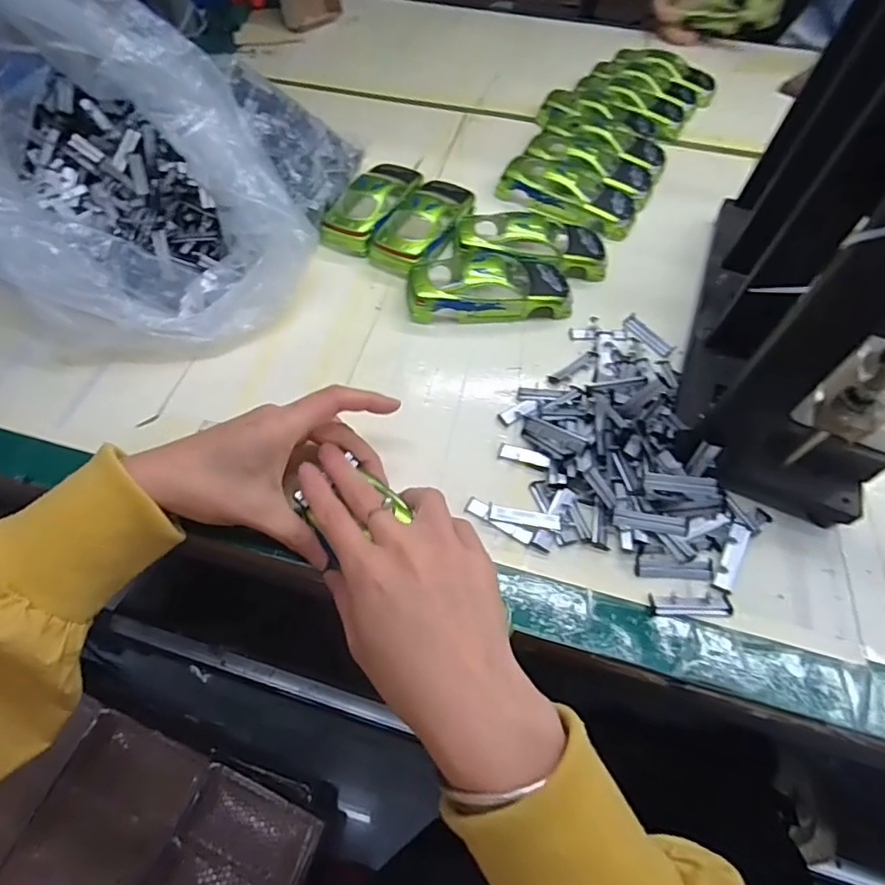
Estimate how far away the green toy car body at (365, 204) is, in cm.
49.5
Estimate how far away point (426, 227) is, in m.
0.46
